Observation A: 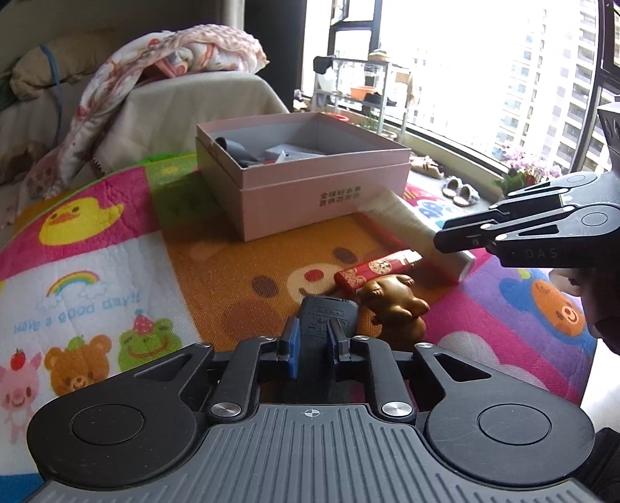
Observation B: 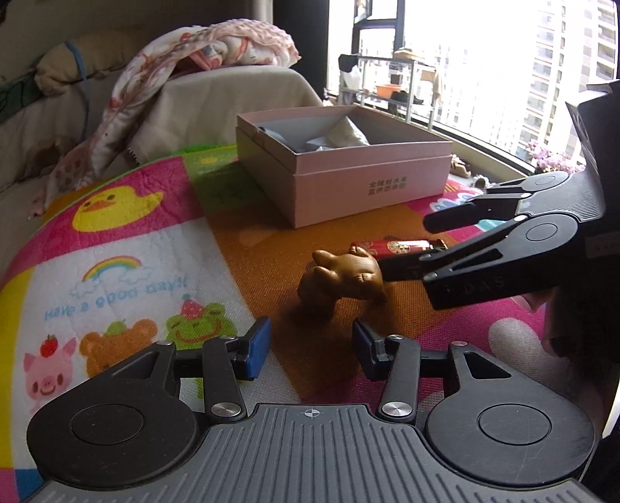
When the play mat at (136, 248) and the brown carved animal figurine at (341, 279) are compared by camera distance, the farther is the play mat.
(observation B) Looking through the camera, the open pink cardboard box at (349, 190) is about 25 cm away.
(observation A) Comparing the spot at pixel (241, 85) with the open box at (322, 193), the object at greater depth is the spot at pixel (241, 85).
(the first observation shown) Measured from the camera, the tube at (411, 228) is 24 cm away.
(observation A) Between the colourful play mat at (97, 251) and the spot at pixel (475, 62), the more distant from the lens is the spot at pixel (475, 62).
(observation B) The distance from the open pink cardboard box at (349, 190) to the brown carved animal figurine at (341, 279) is 12 cm.
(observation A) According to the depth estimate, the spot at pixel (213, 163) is 28 cm from the camera.
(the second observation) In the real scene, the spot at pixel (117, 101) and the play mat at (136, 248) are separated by 37 cm, point to point.
